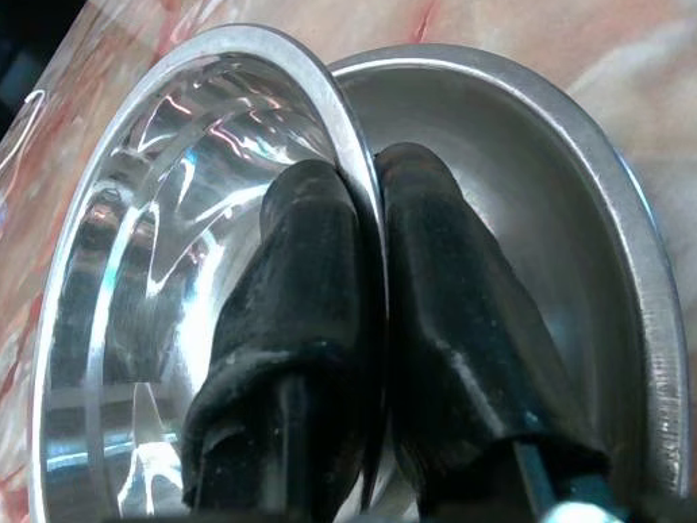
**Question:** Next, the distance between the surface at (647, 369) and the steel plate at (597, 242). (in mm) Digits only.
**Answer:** 27

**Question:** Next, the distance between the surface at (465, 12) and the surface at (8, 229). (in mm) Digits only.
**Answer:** 532

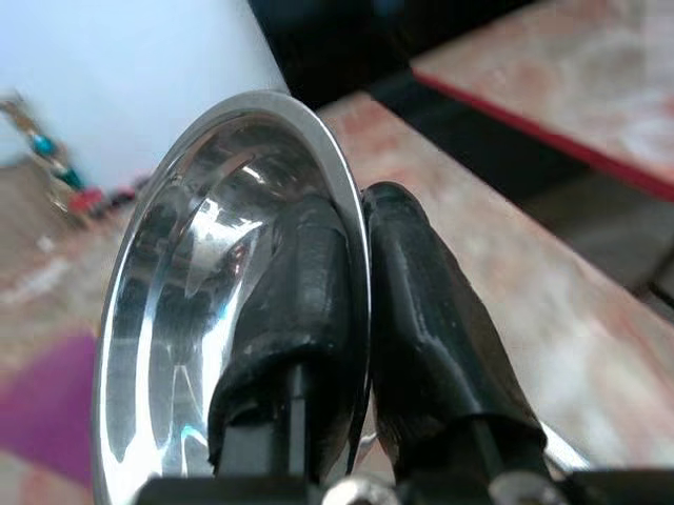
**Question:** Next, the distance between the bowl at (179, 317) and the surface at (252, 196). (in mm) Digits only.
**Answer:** 63

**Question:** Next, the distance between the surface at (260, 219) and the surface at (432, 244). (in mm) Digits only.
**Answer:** 110

